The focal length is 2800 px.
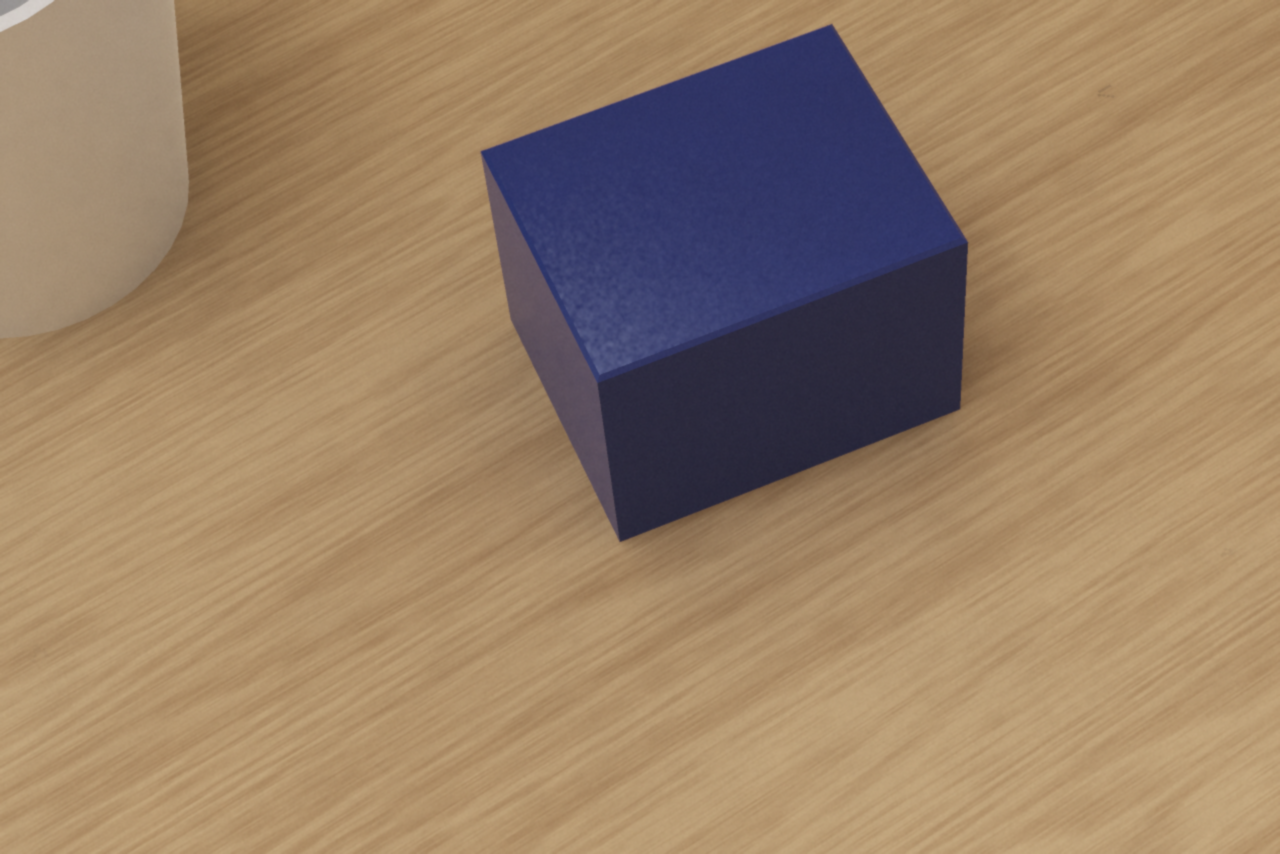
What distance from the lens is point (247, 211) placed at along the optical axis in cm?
53.9

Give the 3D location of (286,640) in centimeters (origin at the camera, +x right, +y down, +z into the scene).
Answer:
(-6.1, 3.7, 48.5)

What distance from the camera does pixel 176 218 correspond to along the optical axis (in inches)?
20.99

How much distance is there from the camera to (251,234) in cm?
53.6

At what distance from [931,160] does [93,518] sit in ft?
0.56

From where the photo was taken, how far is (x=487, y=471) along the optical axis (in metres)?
0.50

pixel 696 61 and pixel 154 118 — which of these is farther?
pixel 696 61

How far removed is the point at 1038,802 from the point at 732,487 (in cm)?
7.8

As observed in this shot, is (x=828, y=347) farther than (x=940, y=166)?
No

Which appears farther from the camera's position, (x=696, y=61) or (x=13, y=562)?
(x=696, y=61)

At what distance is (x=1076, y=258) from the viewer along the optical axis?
519 millimetres

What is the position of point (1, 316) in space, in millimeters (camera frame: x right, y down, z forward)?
(-118, -20, 518)

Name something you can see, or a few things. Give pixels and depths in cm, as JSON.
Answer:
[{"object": "box", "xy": [730, 278], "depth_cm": 45.9}]

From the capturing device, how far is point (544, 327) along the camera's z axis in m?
0.48

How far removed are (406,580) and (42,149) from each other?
3.81 inches

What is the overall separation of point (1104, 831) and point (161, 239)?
8.19 inches

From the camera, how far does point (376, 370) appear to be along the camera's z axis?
516 millimetres

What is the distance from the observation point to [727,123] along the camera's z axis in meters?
0.48
